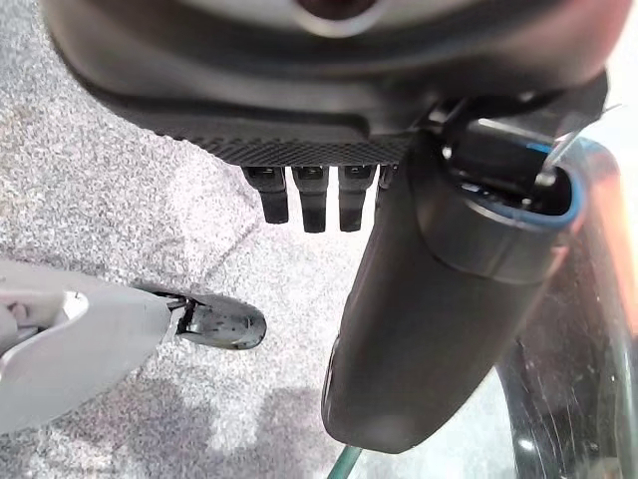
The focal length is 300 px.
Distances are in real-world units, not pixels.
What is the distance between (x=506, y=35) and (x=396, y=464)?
0.591 m

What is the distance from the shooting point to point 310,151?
0.085m

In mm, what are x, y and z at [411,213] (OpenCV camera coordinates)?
(13, -7, 49)

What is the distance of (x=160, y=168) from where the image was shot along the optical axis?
441 millimetres

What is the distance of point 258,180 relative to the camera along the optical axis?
0.438ft

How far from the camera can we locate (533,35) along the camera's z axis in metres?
0.040

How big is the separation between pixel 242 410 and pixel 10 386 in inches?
14.12

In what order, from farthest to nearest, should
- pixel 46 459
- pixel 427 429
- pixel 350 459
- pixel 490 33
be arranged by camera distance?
pixel 46 459, pixel 350 459, pixel 427 429, pixel 490 33

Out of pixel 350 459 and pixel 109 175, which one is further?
pixel 109 175

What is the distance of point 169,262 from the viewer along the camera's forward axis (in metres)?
0.429

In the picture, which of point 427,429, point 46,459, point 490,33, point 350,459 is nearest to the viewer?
point 490,33

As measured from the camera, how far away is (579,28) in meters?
0.040

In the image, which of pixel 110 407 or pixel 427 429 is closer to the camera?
pixel 427 429

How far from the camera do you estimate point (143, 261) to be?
416 mm

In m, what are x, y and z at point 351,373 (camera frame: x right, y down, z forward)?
(0.004, 0.028, 0.071)

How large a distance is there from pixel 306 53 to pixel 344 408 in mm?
79

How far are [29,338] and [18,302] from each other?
0.057 feet

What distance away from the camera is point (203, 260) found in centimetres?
44.6

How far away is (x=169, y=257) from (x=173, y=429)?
0.228 meters

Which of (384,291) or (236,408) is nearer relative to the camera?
(384,291)

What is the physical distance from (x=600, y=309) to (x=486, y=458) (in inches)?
19.11

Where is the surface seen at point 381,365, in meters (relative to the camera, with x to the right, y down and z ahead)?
(0.010, 0.024, 0.065)

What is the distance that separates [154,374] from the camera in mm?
406
